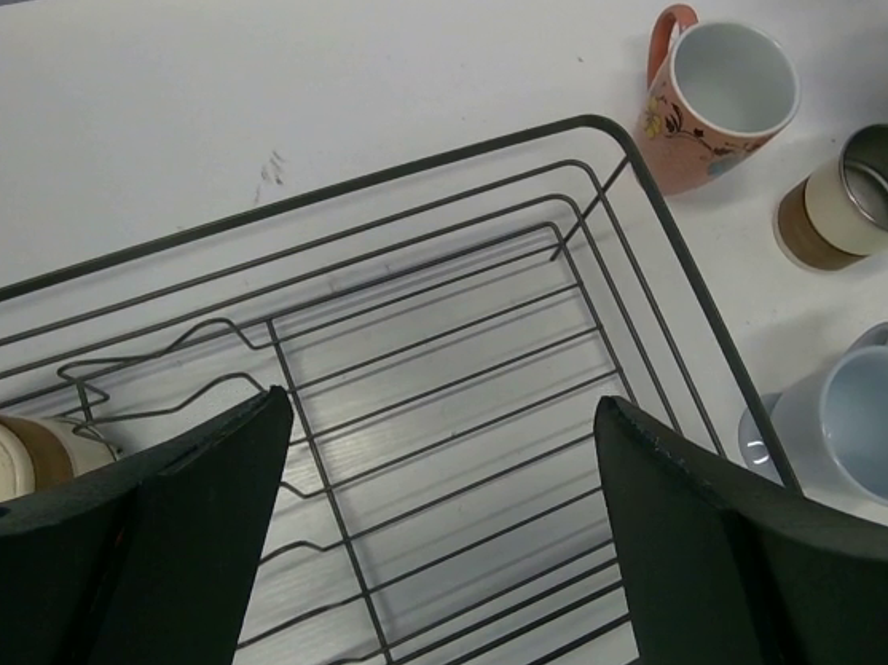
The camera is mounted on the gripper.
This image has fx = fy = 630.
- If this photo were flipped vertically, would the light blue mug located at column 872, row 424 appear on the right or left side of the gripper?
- right
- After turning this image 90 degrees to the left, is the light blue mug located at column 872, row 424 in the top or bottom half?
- top
